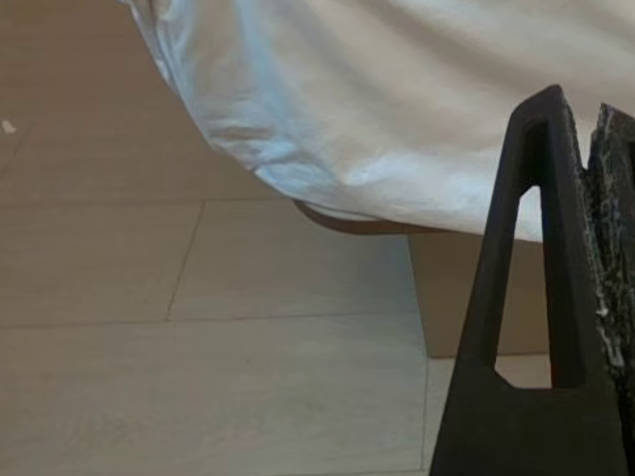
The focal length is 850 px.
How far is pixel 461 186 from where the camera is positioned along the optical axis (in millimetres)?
648

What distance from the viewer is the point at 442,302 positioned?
2.873 ft

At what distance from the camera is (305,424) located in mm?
938

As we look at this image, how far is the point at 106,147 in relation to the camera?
1.308m

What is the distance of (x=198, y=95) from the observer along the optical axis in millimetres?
691

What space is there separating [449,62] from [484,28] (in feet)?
0.123

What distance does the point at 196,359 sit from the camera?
3.365ft

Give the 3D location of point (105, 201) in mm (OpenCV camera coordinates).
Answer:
(-270, -52, 1230)

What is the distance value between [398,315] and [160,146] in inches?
18.62

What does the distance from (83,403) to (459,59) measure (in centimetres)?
61.9

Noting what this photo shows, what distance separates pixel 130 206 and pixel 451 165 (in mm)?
663

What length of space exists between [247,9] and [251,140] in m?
0.122

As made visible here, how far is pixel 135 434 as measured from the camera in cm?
97.6

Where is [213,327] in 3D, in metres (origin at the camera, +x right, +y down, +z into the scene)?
(-0.112, 0.101, 1.049)

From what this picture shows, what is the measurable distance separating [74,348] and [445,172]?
58.3 cm

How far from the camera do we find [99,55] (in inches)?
57.87

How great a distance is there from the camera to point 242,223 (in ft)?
3.784

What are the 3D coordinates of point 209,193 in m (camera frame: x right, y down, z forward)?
(-0.136, -0.061, 1.204)
